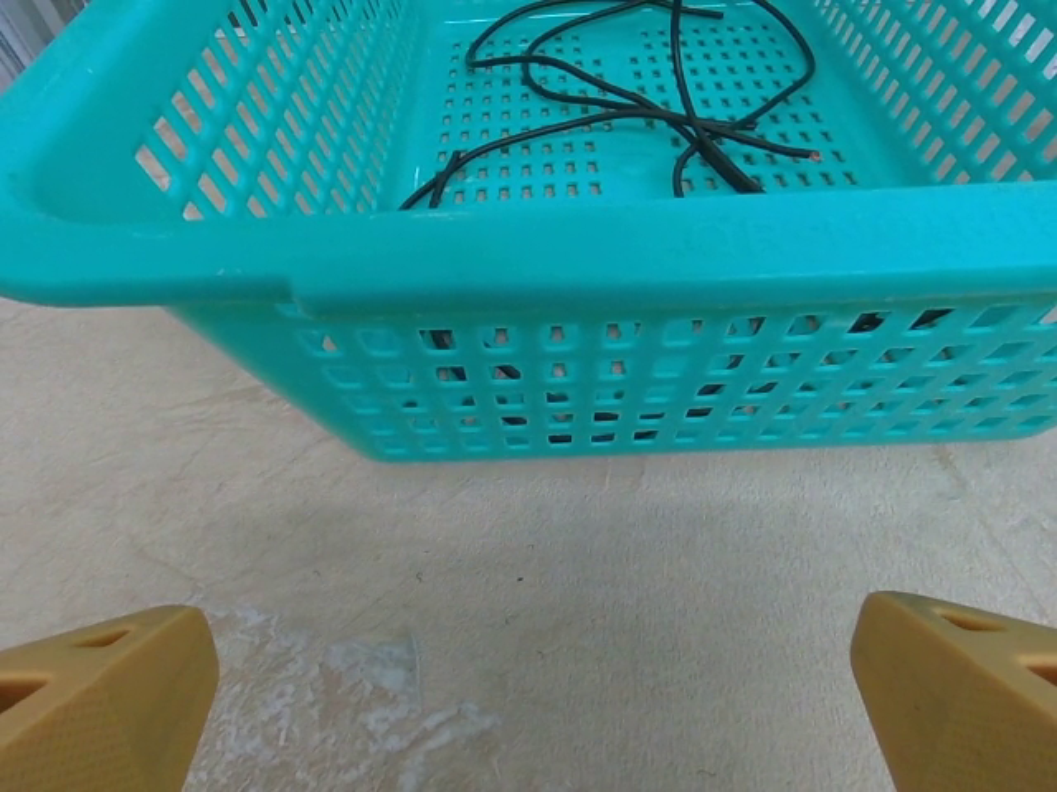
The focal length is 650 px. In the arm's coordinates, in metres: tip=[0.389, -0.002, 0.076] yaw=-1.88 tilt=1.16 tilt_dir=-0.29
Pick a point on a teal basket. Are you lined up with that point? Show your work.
Teal basket: at (210, 157)
Where the gripper would land, going straight down: (540, 727)
Offset right in the image ≈ -0.071 m
Offset up in the image ≈ 0.100 m
Image right, in the arm's axes = (cos(yaw), sin(yaw)) = (cos(-1.88), sin(-1.88)) = (-0.304, -0.953)
Image up, in the arm's axes = (-sin(yaw), cos(yaw)) = (0.953, -0.304)
Move = offset right × image right + offset up × image up = -0.071 × (-0.304, -0.953) + 0.100 × (0.953, -0.304) = (0.117, 0.037) m
Target = tip + move = (0.389, -0.002) + (0.117, 0.037) = (0.506, 0.035) m
Length of the move = √(0.117² + 0.037²) = 0.123 m
Lined up (within 0.02 m)? 0.123 ≥ 0.02, so no
